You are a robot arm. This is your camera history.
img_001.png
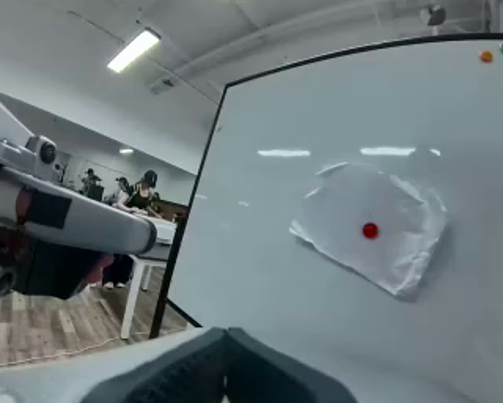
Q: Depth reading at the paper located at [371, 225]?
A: 1.5 ft.
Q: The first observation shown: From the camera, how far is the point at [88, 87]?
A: It's roughly 10.6 ft from the lens.
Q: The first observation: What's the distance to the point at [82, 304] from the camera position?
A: Roughly 6.3 ft from the viewpoint.
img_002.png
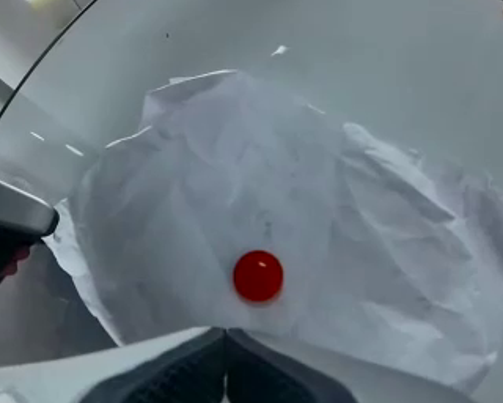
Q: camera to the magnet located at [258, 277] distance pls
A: Roughly 0.5 ft.
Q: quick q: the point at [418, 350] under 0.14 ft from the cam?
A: no
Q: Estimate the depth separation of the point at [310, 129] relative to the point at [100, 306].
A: 0.1 ft more distance.
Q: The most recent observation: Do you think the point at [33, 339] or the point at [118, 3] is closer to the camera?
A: The closer one is the point at [33, 339].
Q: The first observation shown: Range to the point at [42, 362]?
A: Around 3.2 ft.
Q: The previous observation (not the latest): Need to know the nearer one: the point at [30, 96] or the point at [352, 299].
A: I'd say the point at [352, 299].
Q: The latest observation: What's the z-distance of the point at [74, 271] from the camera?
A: Roughly 0.4 ft from the viewpoint.
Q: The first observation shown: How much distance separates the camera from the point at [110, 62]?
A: 8.6 ft, roughly.
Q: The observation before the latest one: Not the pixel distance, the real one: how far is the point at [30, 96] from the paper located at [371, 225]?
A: Best guess: 14.7 ft.
